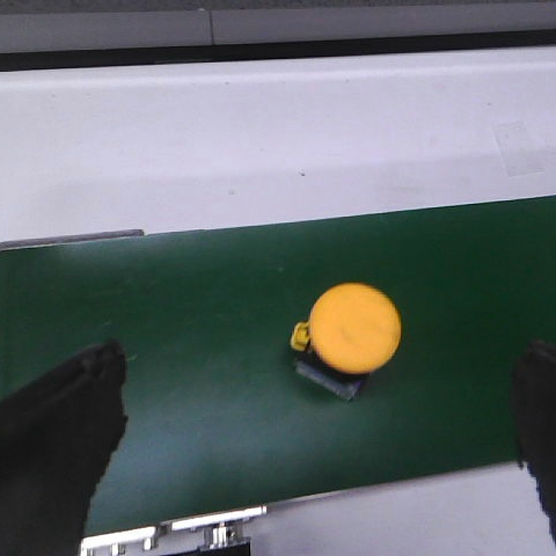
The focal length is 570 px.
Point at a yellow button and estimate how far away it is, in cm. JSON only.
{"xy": [355, 321], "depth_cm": 25.6}
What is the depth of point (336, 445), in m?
0.28
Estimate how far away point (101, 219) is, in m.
0.39
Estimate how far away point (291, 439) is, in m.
0.28
